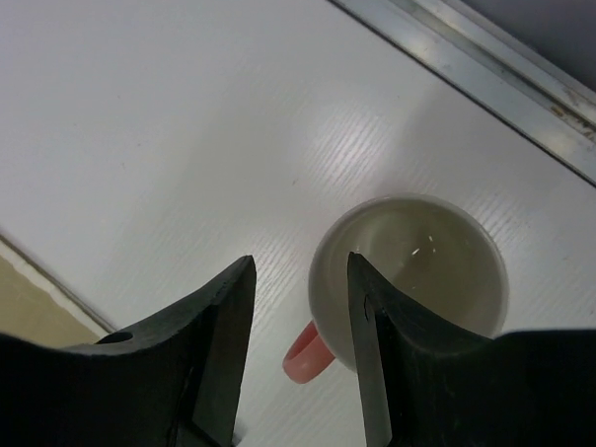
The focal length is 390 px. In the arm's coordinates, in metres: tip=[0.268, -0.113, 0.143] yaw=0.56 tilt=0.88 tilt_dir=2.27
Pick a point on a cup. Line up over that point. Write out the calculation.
Cup: at (432, 250)
Where the gripper would land: (336, 240)
Error right in the picture ~ 0.058 m
Error up in the picture ~ -0.002 m
Picture right, in the arm's axes = (cos(yaw), sin(yaw)) = (cos(0.56), sin(0.56)) = (0.847, 0.531)
Picture up, in the arm's axes = (-sin(yaw), cos(yaw)) = (-0.531, 0.847)
Move = error right * picture right + error up * picture up = 0.058 * (0.847, 0.531) + (-0.002) * (-0.531, 0.847) = (0.050, 0.029) m
Target = tip + move = (0.268, -0.113) + (0.050, 0.029) = (0.318, -0.084) m
Length of the move = sqrt(0.050**2 + 0.029**2) = 0.058 m
Already lined up (within 0.02 m)? 0.058 >= 0.02, so no
